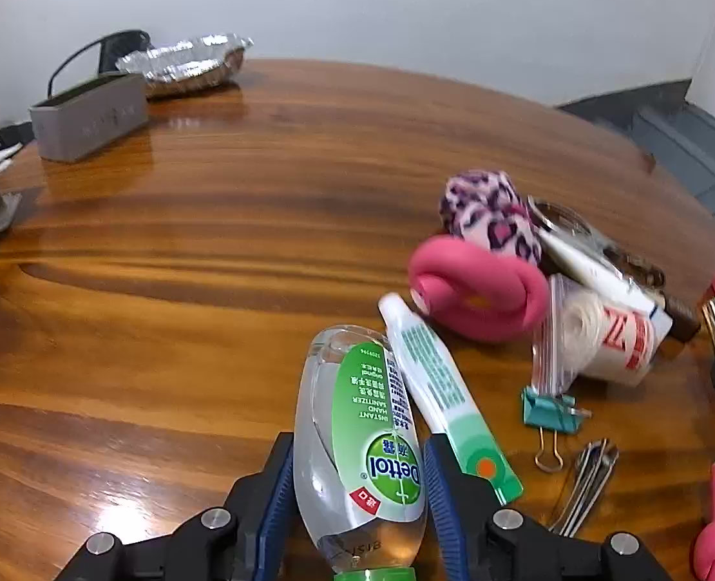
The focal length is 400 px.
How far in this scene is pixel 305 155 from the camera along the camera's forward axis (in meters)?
0.298

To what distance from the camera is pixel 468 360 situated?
6.52 inches

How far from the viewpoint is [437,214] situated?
0.252 meters

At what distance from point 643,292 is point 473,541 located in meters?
0.185

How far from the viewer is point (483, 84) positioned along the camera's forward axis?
62.87 inches

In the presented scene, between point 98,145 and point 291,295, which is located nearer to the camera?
point 291,295

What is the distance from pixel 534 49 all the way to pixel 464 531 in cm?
195.6

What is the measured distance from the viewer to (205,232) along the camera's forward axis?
21.2 centimetres

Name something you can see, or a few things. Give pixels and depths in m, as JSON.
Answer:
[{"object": "sanitizer bottle", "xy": [357, 468], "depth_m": 0.087}, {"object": "table", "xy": [132, 307], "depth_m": 0.166}, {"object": "leopard scrunchie", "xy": [493, 214], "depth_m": 0.188}, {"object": "nail clipper", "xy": [583, 487], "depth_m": 0.113}]

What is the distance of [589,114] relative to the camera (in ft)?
5.200

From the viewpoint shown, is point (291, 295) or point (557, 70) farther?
point (557, 70)

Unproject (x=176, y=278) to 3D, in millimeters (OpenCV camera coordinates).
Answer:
(-90, -8, 183)

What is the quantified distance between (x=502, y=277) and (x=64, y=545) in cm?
18.9

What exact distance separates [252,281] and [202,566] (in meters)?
0.143

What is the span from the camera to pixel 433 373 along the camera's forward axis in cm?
14.5

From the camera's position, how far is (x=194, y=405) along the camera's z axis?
0.442 ft

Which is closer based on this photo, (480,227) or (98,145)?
(480,227)

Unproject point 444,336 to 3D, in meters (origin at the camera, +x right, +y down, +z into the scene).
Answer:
(0.039, 0.020, 0.173)
